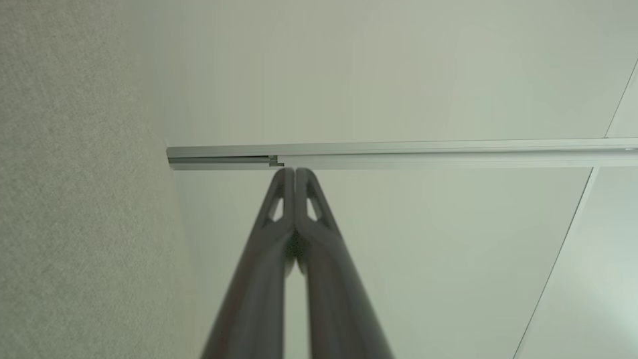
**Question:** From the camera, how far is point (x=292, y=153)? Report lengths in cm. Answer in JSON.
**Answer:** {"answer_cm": 74.3}

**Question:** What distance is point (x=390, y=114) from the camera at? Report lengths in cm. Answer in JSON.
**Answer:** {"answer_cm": 70.6}

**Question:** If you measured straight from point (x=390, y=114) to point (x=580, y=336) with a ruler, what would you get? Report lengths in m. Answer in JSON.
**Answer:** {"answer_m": 1.069}

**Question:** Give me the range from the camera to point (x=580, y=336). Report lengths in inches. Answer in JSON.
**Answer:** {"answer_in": 44.7}

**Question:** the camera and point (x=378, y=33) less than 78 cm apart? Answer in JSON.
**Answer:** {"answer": true}

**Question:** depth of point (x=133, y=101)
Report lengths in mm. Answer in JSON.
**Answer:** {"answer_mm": 302}

